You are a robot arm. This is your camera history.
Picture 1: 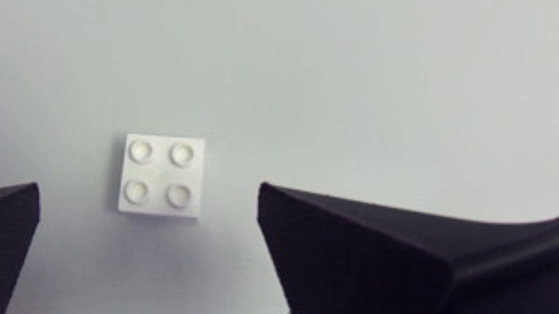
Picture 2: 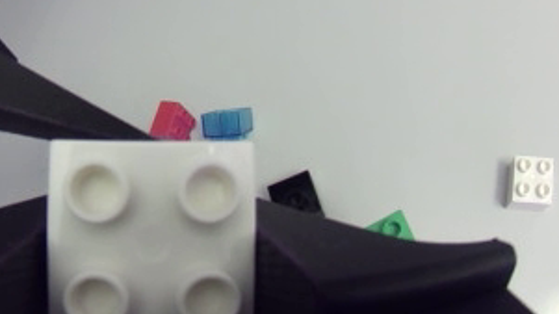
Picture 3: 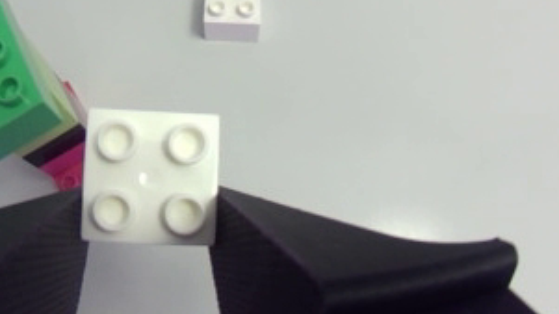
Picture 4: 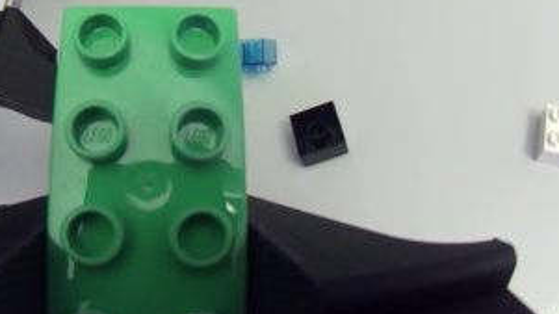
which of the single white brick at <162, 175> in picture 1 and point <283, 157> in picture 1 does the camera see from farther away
The farther one is point <283, 157> in picture 1.
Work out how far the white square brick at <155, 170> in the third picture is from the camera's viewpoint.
9.5 cm or so.
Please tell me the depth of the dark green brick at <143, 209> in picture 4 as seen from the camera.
I'd estimate 7.7 cm.
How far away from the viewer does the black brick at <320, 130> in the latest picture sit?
Roughly 27.5 cm.
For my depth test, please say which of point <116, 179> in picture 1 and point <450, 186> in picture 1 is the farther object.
Point <450, 186> in picture 1, by depth.
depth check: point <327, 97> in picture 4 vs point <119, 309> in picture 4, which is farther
Farther: point <327, 97> in picture 4
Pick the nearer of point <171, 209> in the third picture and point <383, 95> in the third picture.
That's point <171, 209> in the third picture.
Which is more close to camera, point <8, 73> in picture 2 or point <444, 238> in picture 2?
Looks like point <8, 73> in picture 2.
